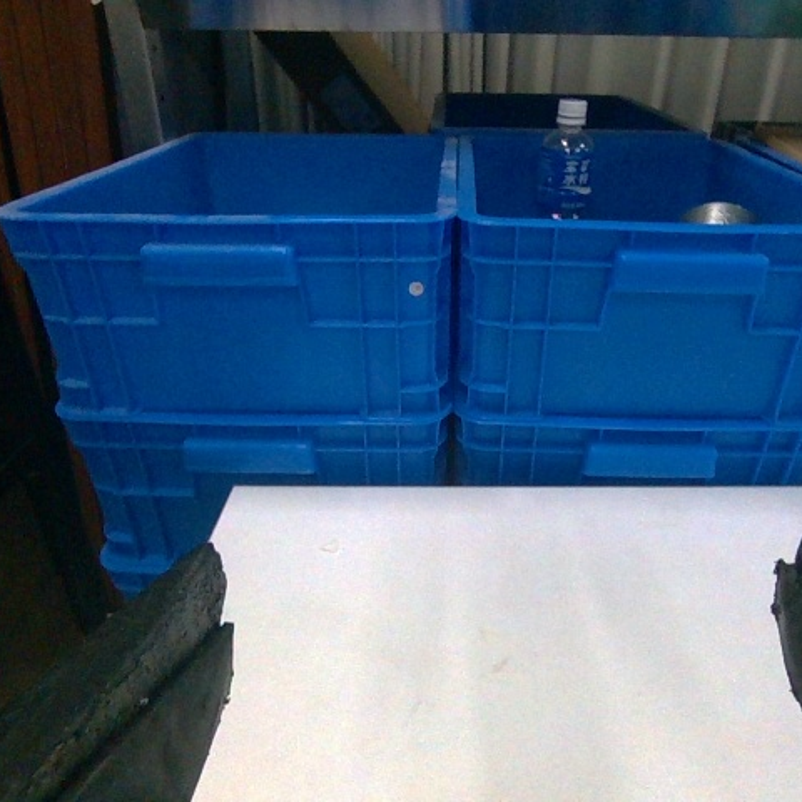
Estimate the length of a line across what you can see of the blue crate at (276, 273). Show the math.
Actual size: about 29.4 cm
Edge pixels: (26, 271), (449, 276)
Size in pixels = sqrt((449 - 26)^2 + (276 - 271)^2) = 423 px
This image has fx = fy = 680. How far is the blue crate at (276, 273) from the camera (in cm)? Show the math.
Depth = focal length * actual size / size in pixels = 680 * 29.4 / 423 = 47.3 cm
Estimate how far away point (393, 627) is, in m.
0.42
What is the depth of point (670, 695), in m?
0.37
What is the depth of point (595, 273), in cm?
46.7
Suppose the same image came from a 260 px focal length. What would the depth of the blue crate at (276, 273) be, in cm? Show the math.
Depth = focal length * actual size / size in pixels = 260 * 29.4 / 423 = 18.1 cm
